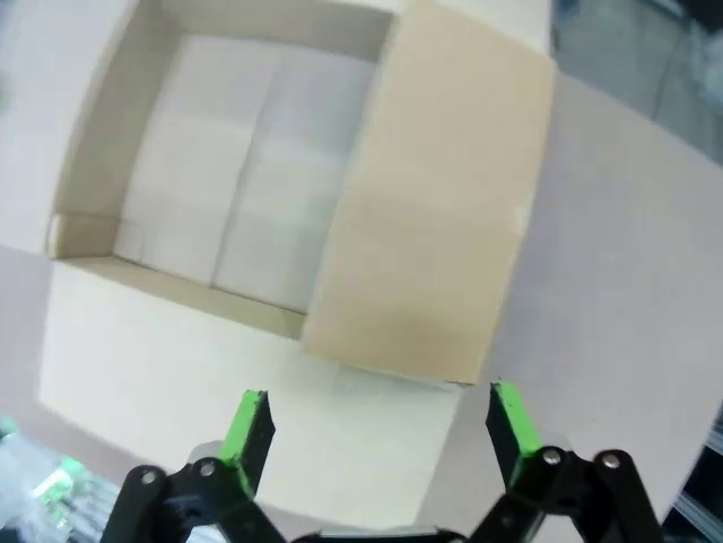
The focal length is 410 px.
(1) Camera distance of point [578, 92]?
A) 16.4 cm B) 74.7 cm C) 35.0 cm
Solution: C
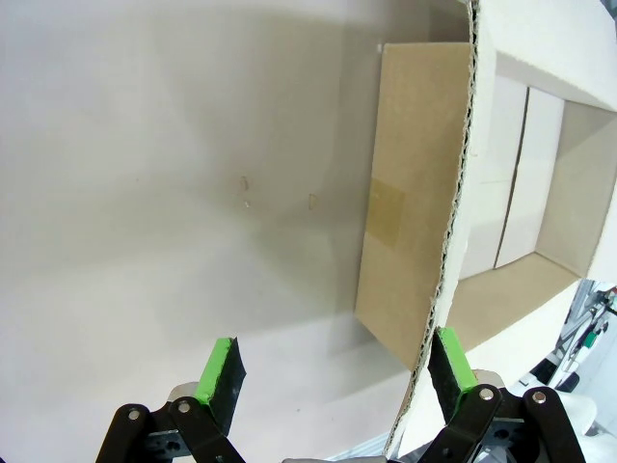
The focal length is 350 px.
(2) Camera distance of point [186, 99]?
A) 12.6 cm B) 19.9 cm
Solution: B
